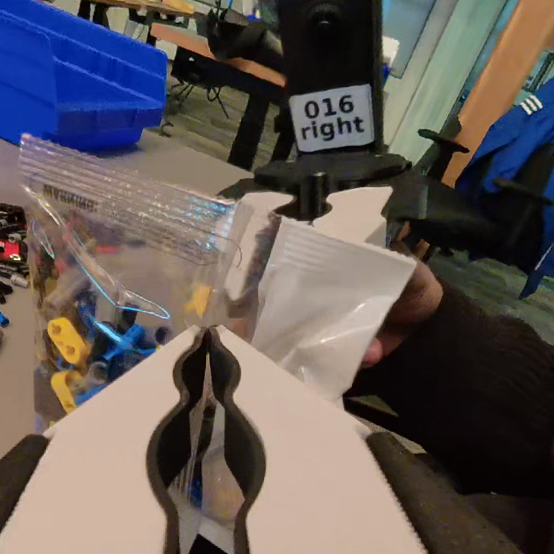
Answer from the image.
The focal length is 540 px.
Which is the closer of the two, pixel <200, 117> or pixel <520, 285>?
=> Pixel <520, 285>
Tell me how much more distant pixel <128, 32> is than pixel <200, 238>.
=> 518.1 centimeters
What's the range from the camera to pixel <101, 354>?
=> 16.2 centimeters
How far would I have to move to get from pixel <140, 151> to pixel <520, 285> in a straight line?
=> 353.7 centimeters
